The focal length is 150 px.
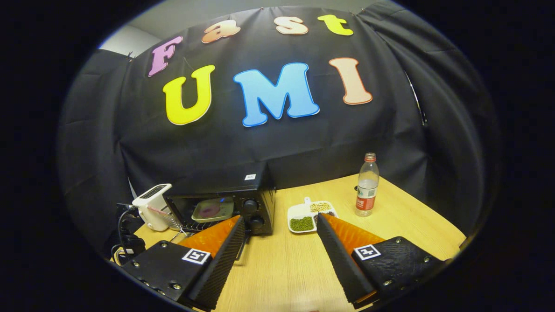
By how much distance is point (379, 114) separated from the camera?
1.949 ft

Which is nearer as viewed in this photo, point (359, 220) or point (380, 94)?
point (359, 220)

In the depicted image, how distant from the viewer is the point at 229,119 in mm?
601

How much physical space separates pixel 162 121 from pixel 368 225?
1.000 metres

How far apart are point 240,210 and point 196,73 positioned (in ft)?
2.320

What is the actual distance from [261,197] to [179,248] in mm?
286

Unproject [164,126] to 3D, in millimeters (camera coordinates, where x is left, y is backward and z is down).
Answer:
(580, -591, -170)

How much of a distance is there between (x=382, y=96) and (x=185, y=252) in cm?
89.7

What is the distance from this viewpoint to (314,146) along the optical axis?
0.632 meters

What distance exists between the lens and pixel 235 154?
0.638m

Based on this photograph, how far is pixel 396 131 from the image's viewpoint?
0.607 m

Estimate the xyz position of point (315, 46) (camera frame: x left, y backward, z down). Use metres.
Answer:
(-0.188, -0.532, -0.614)

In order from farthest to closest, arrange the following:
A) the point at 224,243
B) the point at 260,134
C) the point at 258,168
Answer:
the point at 260,134
the point at 258,168
the point at 224,243

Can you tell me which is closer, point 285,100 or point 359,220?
point 359,220

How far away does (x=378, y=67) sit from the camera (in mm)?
542

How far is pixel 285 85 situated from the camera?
1.867 ft

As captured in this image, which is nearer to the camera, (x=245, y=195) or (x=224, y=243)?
(x=224, y=243)

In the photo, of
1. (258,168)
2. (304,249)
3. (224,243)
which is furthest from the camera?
(258,168)

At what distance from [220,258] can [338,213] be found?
0.457 m

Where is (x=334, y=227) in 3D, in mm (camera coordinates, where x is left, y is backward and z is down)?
(-49, -108, 69)

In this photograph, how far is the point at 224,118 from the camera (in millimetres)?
599

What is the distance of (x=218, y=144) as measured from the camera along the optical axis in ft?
2.051

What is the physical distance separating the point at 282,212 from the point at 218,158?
0.389 metres
